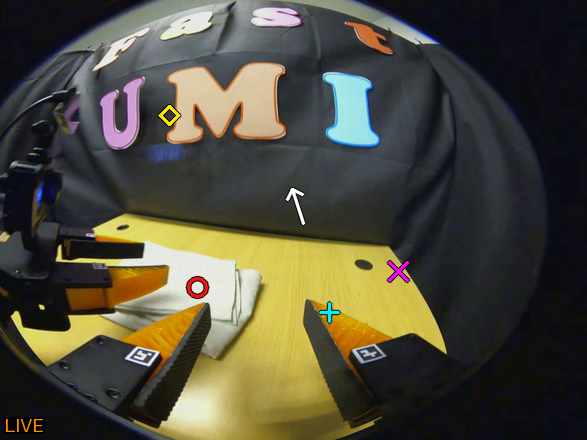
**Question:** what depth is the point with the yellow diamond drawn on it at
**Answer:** Measured from the camera, the point with the yellow diamond drawn on it is 447 millimetres away.

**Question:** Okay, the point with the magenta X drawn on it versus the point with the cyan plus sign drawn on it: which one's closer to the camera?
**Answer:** When the point with the magenta X drawn on it and the point with the cyan plus sign drawn on it are compared by distance to the camera, the closer is the point with the cyan plus sign drawn on it.

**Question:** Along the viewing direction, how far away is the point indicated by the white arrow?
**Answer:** In camera coordinates, the point indicated by the white arrow has a depth of 582 millimetres.

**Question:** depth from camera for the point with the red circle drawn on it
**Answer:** The point with the red circle drawn on it appears at a camera distance of 319 millimetres.

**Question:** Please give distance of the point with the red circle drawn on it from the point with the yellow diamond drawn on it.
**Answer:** Straight-line distance, the point with the red circle drawn on it to the point with the yellow diamond drawn on it: 592 millimetres.

